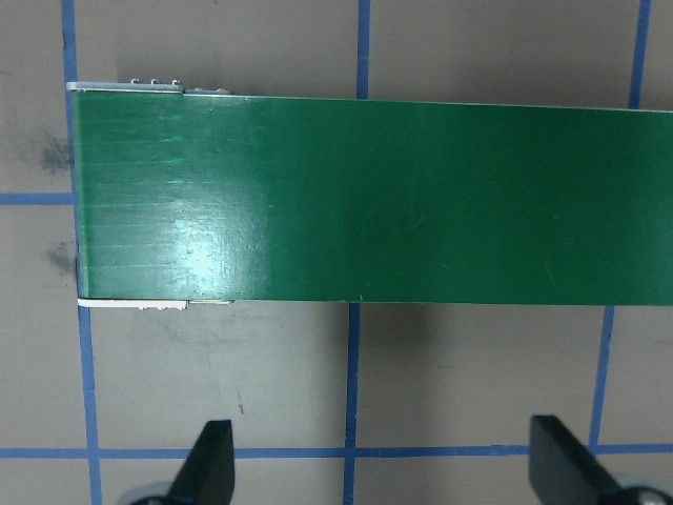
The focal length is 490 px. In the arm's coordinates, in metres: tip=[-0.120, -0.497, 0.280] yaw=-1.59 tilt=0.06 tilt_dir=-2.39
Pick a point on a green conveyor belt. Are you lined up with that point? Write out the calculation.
Green conveyor belt: at (213, 197)
Going straight down, the gripper lands at: (343, 287)
Error right in the picture ~ -0.095 m
Error up in the picture ~ 0.070 m
Picture right, in the arm's axes = (cos(yaw), sin(yaw)) = (cos(-1.59), sin(-1.59)) = (-0.019, -1.000)
Picture up, in the arm's axes = (-sin(yaw), cos(yaw)) = (1.000, -0.019)
Move = error right * picture right + error up * picture up = -0.095 * (-0.019, -1.000) + 0.070 * (1.000, -0.019) = (0.072, 0.094) m
Target = tip + move = (-0.120, -0.497) + (0.072, 0.094) = (-0.048, -0.403) m
Length of the move = sqrt(0.072**2 + 0.094**2) = 0.118 m
Lined up (within 0.02 m)? 0.118 >= 0.02, so no
